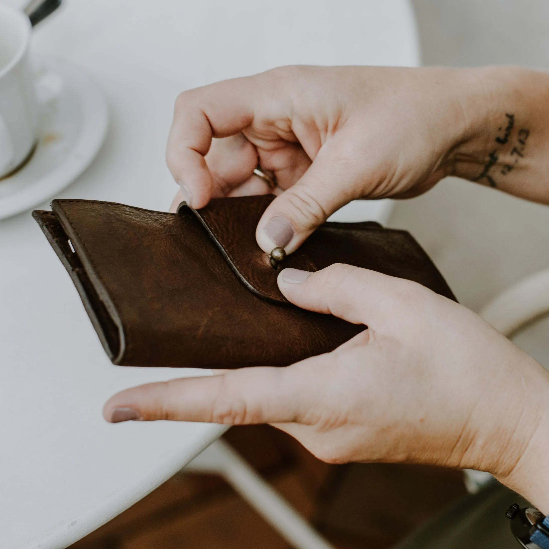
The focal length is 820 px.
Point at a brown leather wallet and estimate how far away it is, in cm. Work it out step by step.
Pixel: (210, 281)
Edge pixels: (68, 271), (454, 297)
Span in pixels = sqrt((454 - 68)^2 + (297 - 271)^2) = 387 px
True span: about 17.5 cm
Distance = focal length * true span / span in pixels = 820 * 17.5 / 387 = 37.1 cm
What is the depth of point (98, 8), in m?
0.562
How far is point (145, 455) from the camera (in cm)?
37.5
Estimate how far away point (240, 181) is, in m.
0.510
